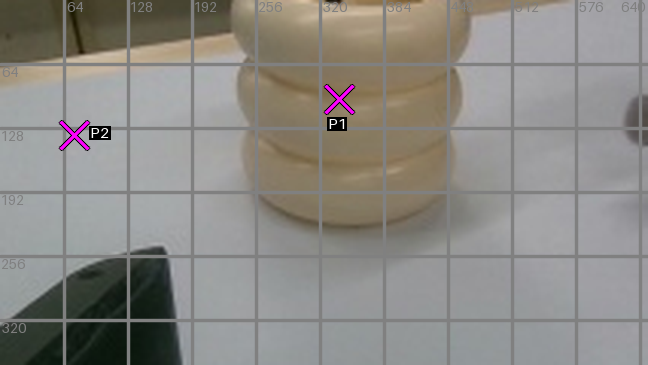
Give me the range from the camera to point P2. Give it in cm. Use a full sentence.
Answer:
Relative to the camera, point P2 sits at a depth of 38.3 cm.
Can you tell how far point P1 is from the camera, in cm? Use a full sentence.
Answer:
The distance from the camera to point P1 is 27.1 cm.
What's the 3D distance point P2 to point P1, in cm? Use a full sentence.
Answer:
A straight line from point P2 to point P1 would be 17.9 cm long.
